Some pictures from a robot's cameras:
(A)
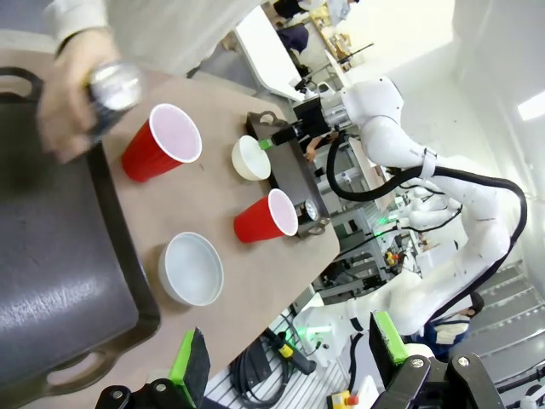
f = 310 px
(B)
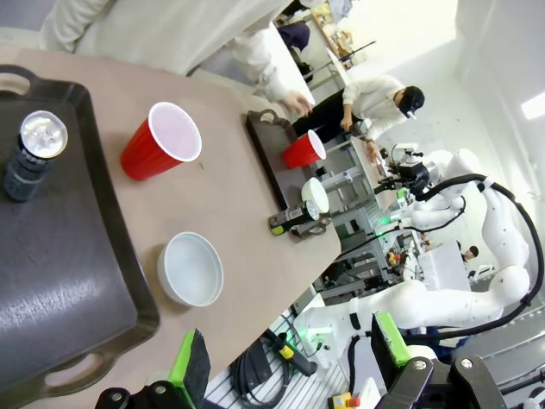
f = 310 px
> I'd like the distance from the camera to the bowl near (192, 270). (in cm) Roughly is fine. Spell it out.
Forty-seven centimetres.
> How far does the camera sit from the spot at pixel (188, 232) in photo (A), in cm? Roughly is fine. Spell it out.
Forty-seven centimetres.
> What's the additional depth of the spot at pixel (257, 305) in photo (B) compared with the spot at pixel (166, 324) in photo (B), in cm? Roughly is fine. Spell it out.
Nineteen centimetres.
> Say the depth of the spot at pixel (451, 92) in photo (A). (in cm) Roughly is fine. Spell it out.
Three hundred thirty-eight centimetres.
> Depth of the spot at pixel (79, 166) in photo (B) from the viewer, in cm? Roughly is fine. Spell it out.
Thirty-six centimetres.
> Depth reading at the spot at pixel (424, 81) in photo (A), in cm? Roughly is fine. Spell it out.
Three hundred fifty-two centimetres.
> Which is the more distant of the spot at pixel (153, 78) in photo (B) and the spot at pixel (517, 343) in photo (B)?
The spot at pixel (517, 343) in photo (B).
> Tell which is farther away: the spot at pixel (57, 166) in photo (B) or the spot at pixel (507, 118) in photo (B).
The spot at pixel (507, 118) in photo (B).
